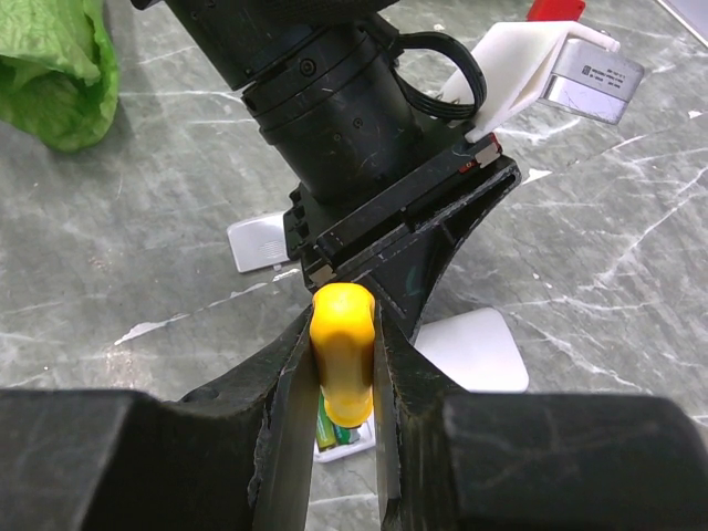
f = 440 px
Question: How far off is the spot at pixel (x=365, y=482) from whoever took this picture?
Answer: ~231 millimetres

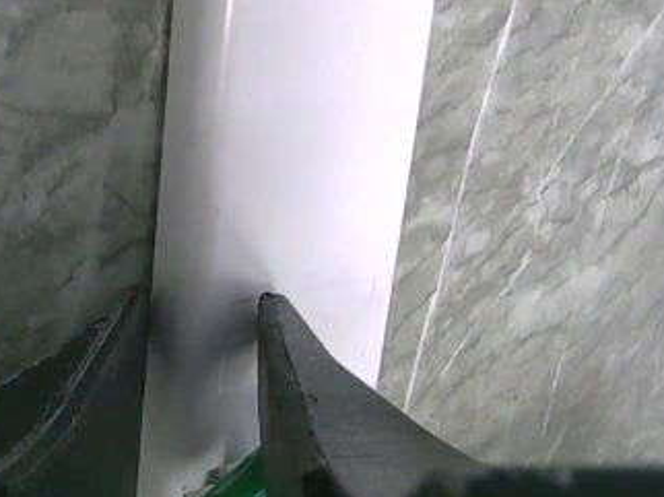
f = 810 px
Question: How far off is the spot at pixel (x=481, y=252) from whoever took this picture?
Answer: ~227 millimetres

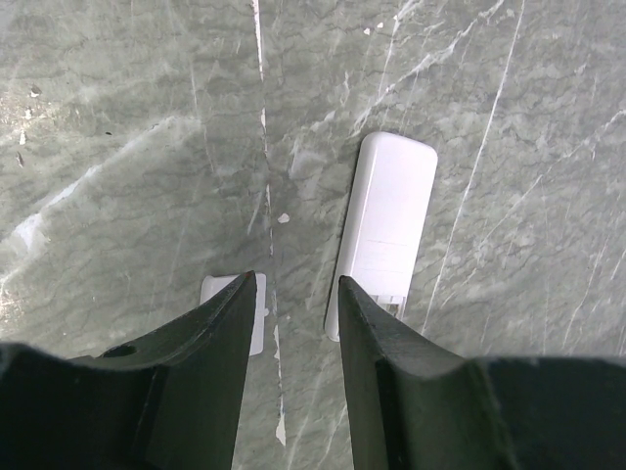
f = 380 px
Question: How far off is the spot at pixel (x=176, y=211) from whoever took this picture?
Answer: ~193 millimetres

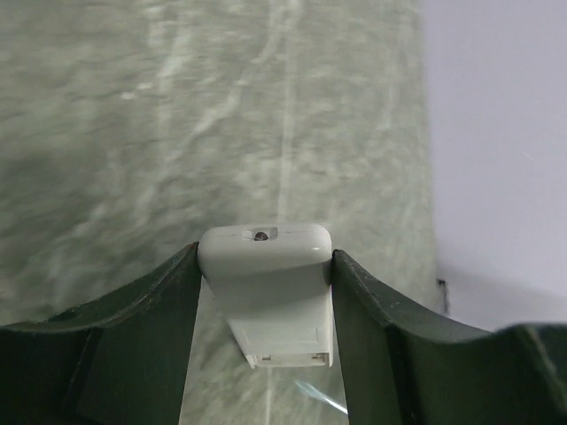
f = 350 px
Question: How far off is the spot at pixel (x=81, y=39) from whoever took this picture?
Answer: ~145 millimetres

